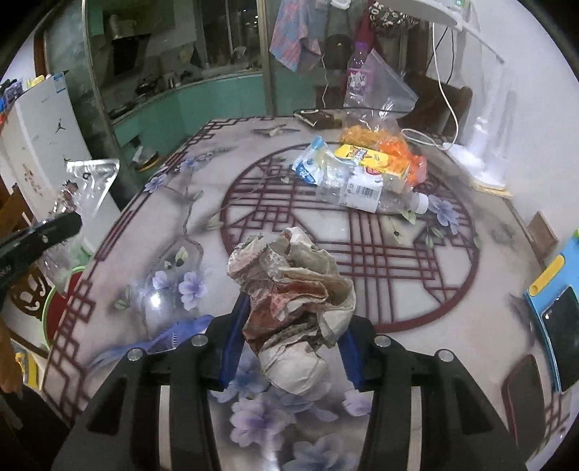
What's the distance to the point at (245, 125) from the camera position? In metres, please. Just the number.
0.585
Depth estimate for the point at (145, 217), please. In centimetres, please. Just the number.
33.7
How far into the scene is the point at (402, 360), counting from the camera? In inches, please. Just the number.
2.4
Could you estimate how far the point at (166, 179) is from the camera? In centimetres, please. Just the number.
41.5
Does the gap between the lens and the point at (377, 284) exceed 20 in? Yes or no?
No
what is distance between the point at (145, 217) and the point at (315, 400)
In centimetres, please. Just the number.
38.0
